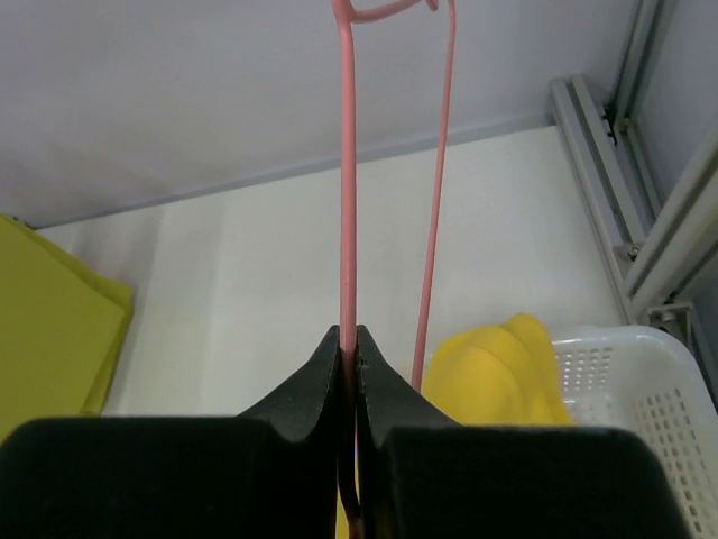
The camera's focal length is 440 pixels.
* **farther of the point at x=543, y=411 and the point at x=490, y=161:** The point at x=490, y=161
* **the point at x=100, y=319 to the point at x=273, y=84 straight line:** 40.0 cm
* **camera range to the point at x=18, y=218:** 85.3 cm
